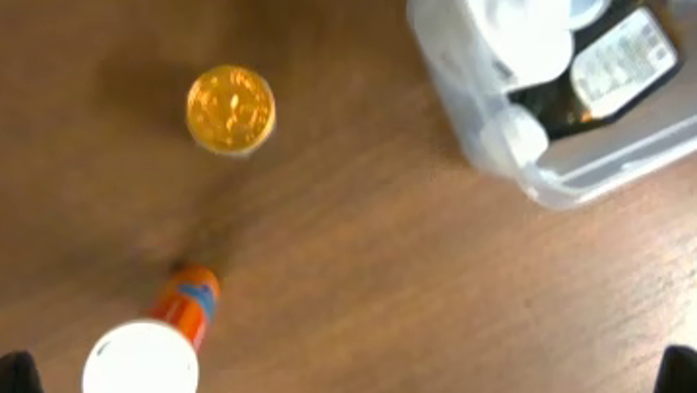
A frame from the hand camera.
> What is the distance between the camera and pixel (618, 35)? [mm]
about 313 millimetres
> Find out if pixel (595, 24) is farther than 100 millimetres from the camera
yes
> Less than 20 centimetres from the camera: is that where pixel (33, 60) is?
no
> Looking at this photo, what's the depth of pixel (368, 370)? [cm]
about 34.4 centimetres
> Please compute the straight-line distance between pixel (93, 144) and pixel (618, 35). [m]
about 0.274 metres
